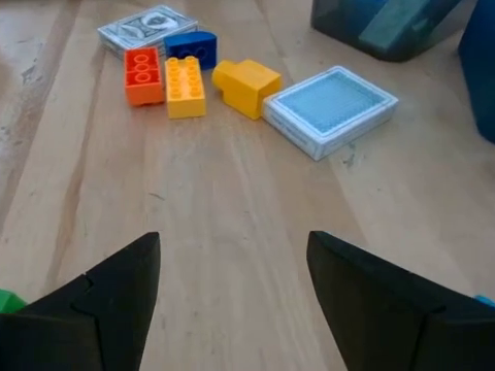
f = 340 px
Tell me, which is farther from the gripper's fingertips: the yellow brick at (186,96) or the small blue brick at (195,44)?
[a] the yellow brick
[b] the small blue brick
-> [b]
gripper needs to avoid the blue-backed card deck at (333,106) — move left or right?
[a] right
[b] left
-> [b]
With the blue-backed card deck as the fixed target, is the small blue brick at (195,44) moved down or up in the image?
[a] down
[b] up
-> [a]
